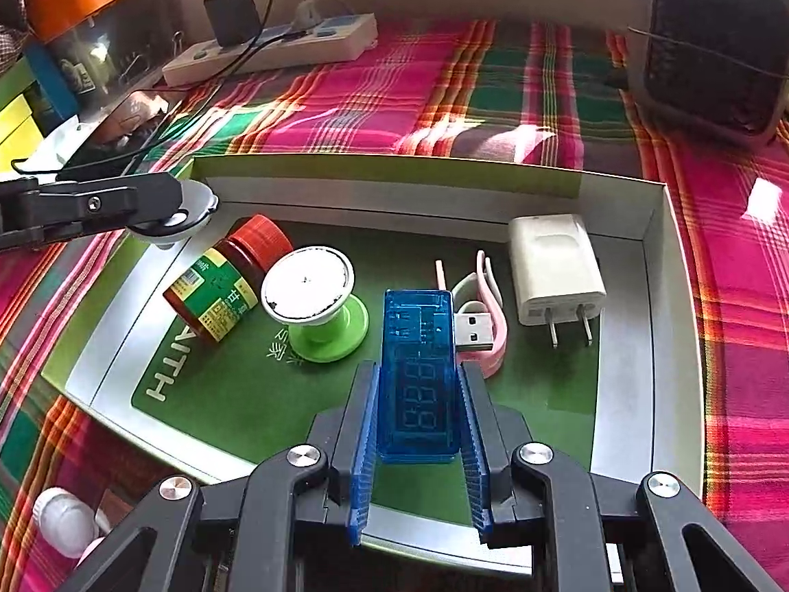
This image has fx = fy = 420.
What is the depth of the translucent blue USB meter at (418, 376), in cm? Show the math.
Physical span ≈ 5.3 cm
Endpoints: (418, 289), (418, 463)
Span in the image = 463 − 289 = 174 px
Depth = focal length × physical span / span in the image = 420 × 5.3 / 174 = 12.8 cm
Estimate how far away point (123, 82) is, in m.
0.464
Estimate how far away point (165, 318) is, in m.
0.182
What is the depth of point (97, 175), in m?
0.268
